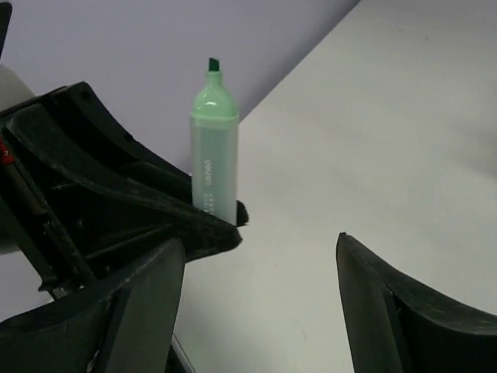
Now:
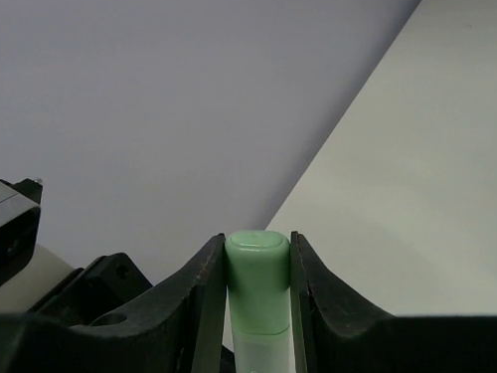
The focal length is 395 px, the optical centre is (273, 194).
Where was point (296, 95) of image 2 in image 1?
[242, 52]
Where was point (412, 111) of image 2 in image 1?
[341, 91]
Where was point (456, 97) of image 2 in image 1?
[379, 87]
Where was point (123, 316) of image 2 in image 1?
on the gripper
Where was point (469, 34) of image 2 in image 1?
[399, 36]
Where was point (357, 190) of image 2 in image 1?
[283, 149]
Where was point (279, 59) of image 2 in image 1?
[234, 13]
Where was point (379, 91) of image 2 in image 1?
[316, 66]
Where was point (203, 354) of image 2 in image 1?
on the gripper
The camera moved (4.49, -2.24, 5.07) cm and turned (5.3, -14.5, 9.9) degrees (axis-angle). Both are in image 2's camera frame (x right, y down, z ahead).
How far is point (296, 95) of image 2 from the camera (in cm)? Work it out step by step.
Match in image 1: (242, 52)
Lens distortion: small
Without the rotation = (242, 52) rotated by (-5.3, 14.5, -9.9) degrees = (321, 90)
Parallax in x = 321 - 296 = 25 px
Pixels from centre = 321 - 273 = 48 px
Depth = (focal length * move right - pixels from centre * move ahead) / parallax = (395 * 4.49 - 48 * 5.07) / 25 = (1773.55 - 243.36) / 25 = 1530.19 / 25 = 61.2 cm
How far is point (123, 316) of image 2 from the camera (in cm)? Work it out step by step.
Match in image 1: it moves with the camera, so can't triangulate
Depth by eye ~ 7.6 cm
